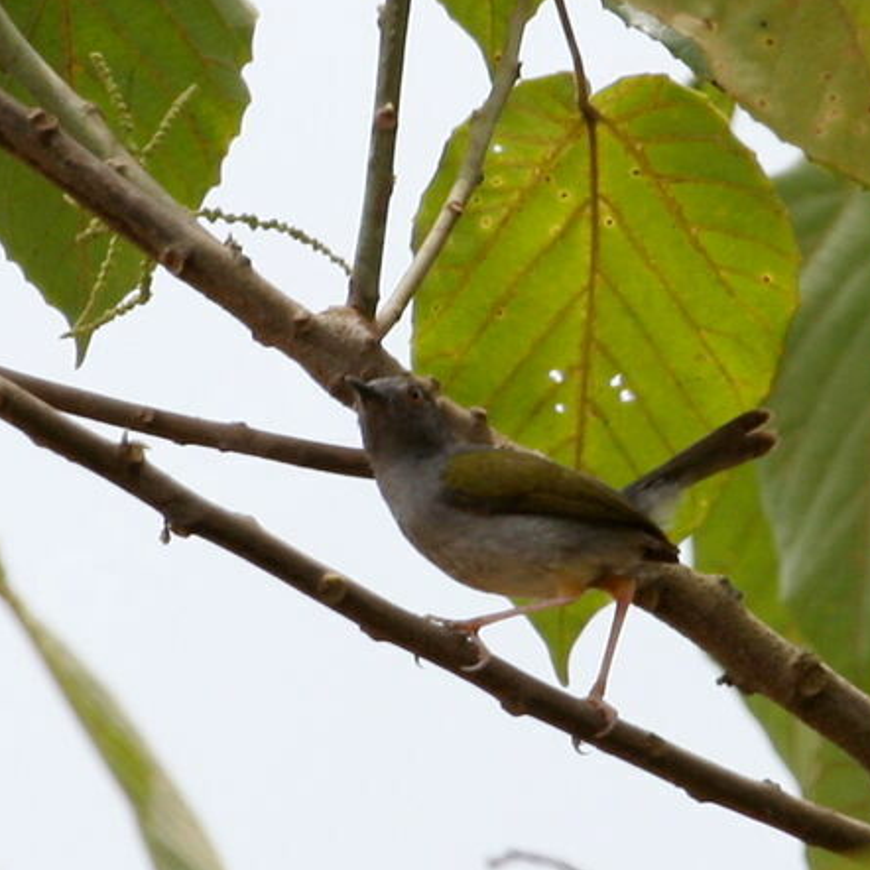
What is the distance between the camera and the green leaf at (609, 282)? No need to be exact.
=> 646 millimetres
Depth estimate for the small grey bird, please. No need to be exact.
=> 699 millimetres
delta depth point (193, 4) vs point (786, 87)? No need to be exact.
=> 138 millimetres
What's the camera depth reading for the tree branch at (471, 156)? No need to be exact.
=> 558 millimetres
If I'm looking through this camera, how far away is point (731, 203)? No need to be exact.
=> 637 millimetres
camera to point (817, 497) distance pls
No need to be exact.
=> 731 millimetres
